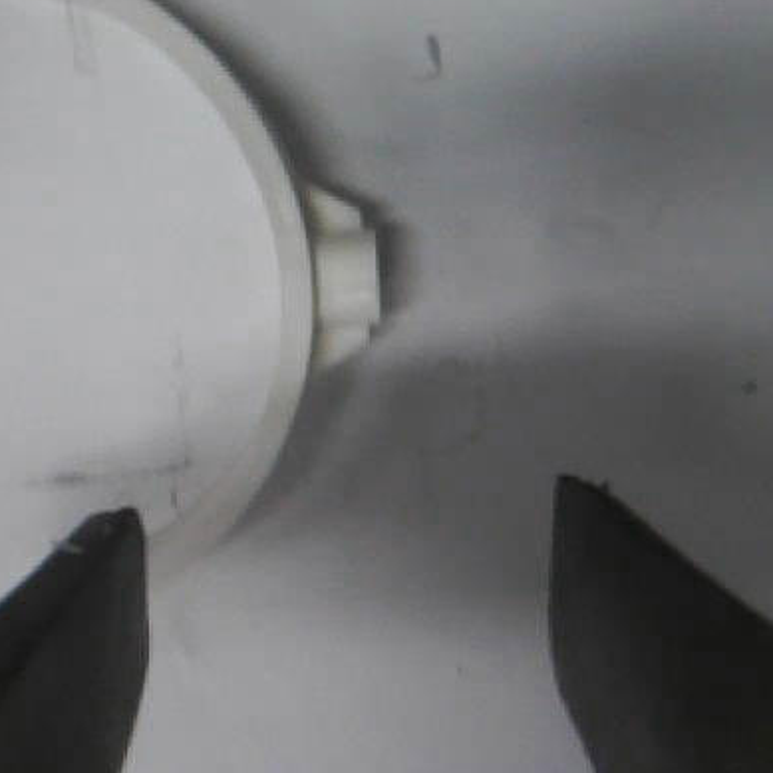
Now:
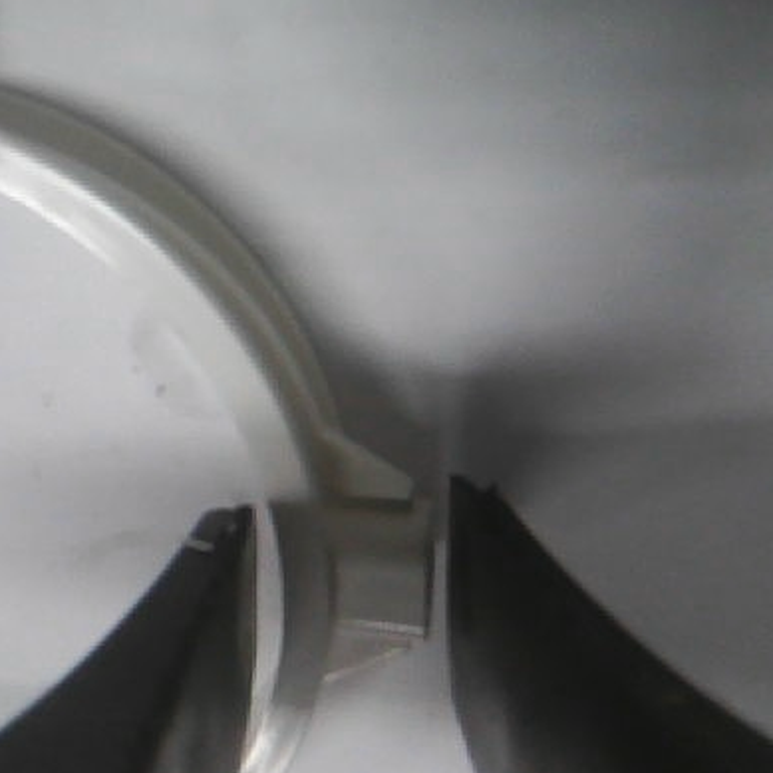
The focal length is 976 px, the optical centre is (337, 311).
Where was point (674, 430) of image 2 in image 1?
out of view
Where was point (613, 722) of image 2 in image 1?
on the gripper
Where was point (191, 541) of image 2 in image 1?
on the gripper
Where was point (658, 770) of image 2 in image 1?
on the gripper
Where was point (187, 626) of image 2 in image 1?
on the gripper
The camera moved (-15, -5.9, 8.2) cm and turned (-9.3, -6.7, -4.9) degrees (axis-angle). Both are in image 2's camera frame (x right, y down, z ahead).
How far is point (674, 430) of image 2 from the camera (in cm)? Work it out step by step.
Same point in image 1: out of view, so can't triangulate
Depth ≈ 12.9 cm
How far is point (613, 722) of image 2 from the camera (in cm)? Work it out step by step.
Same point in image 1: it moves with the camera, so can't triangulate
Depth ≈ 7.0 cm
